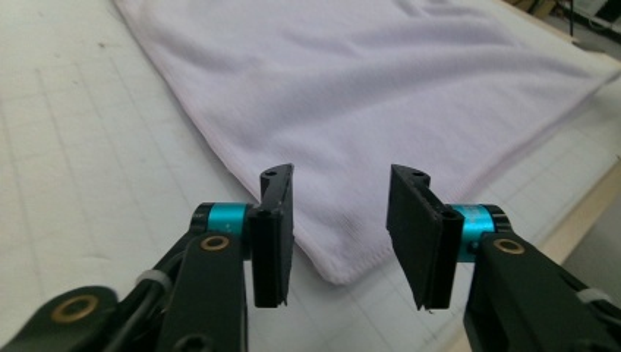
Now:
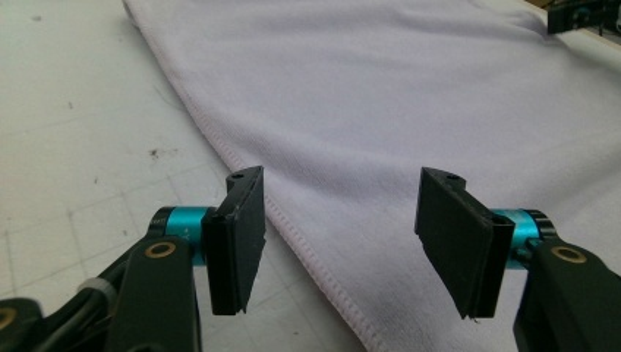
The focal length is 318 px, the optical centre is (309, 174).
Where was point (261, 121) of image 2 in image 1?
[187, 34]
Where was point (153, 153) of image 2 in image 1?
[101, 45]
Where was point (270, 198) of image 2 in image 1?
[182, 76]
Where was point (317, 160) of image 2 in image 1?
[224, 60]
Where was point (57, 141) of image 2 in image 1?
[30, 33]
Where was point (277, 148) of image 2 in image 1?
[195, 51]
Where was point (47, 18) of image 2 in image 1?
out of view
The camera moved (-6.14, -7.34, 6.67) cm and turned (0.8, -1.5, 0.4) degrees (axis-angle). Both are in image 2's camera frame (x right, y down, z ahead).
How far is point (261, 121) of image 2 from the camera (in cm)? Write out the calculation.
Match in image 1: (187, 34)
Lens distortion: small
With the camera's turn undone = (187, 34) rotated by (-0.8, 1.5, -0.4) degrees = (196, 41)
Parallax in y = 41 − 121 = -80 px
Pixels from centre = 41 − 174 = -133 px
Depth = (focal length × move down − pixels from centre × move ahead) ÷ parallax = (318 × (-7.34) − (-133) × 6.67) ÷ (-80) = (-2334.12 − (-887.11)) ÷ (-80) = -1447.01 ÷ (-80) = 18.1 cm
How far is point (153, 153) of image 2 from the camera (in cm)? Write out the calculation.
Match in image 1: (101, 45)
Lens distortion: small
With the camera's turn undone = (101, 45) rotated by (-0.8, 1.5, -0.4) degrees = (113, 54)
Parallax in y = 54 − 153 = -99 px
Pixels from centre = 54 − 174 = -120 px
Depth = (focal length × move down − pixels from centre × move ahead) ÷ parallax = (318 × (-7.34) − (-120) × 6.67) ÷ (-99) = (-2334.12 − (-800.4)) ÷ (-99) = -1533.72 ÷ (-99) = 15.5 cm
